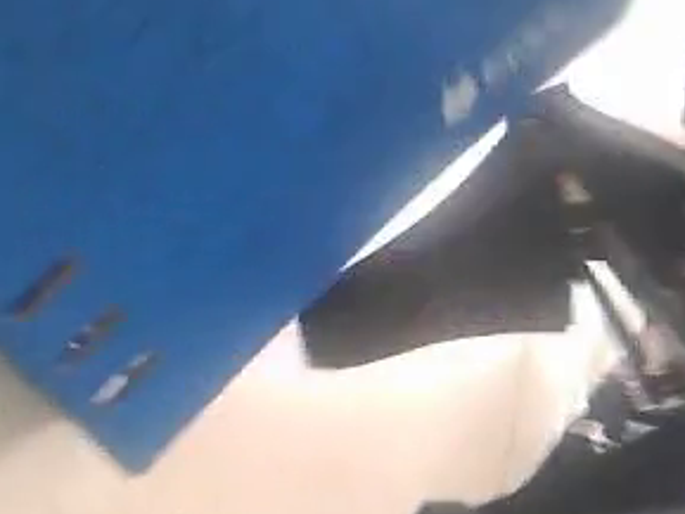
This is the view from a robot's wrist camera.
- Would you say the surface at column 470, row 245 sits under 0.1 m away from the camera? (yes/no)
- no
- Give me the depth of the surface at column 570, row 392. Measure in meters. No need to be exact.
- 1.10 m
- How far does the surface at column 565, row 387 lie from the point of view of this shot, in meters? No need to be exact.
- 1.05 m
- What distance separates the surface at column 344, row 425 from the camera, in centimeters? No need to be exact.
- 44 cm
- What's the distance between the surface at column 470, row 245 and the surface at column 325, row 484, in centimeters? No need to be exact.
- 17 cm
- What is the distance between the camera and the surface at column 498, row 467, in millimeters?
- 808 mm
